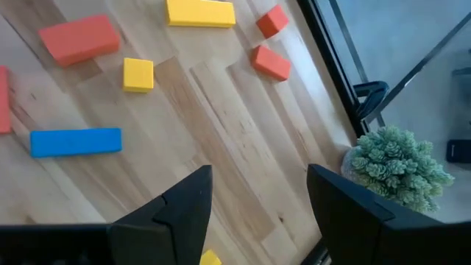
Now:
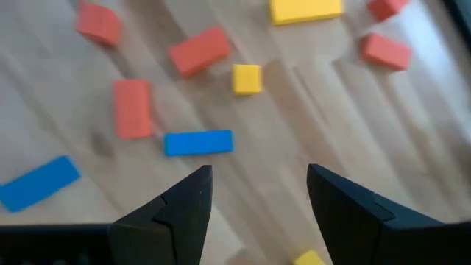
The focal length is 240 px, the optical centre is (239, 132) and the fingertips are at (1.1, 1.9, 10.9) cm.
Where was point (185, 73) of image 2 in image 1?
[62, 61]
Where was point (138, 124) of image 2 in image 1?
out of view
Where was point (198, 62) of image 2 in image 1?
[78, 51]
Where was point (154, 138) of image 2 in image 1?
[15, 136]
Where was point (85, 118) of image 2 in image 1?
out of view
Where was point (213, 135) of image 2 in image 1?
[98, 134]
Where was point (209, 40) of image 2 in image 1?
[93, 27]
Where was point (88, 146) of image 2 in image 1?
out of view
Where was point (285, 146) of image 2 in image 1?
[181, 147]
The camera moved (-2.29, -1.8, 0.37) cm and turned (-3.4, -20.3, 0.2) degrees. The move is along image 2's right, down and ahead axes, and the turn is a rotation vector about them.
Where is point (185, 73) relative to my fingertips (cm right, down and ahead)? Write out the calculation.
Match in image 1: (62, 61)
Lens distortion: small, but there's too little parallax to triangulate reliably
Depth by eye ≈ 25.9 cm
Right of the camera ≈ -5.9 cm
Down from the camera ≈ -6.5 cm
Offset = (right, down, depth) - fingertips = (-5.9, -6.5, 25.9) - (1.1, 1.9, 10.9) = (-7.0, -8.4, 15.0) cm
Would closing now pinch that exact spot? no
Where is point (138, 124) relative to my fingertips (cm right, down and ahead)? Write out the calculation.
Match in image 1: out of view, so can't triangulate
Depth by eye ≈ 24.8 cm
Right of the camera = (x - centre x) · depth / focal length = (138 - 239) · 24.8 / 240 = -10.4 cm
Down from the camera = (y - centre y) · depth / focal length = (124 - 132) · 24.8 / 240 = -0.8 cm
Offset = (right, down, depth) - fingertips = (-10.4, -0.8, 24.8) - (1.1, 1.9, 10.9) = (-11.5, -2.7, 13.9) cm
Would closing now pinch that exact spot? no
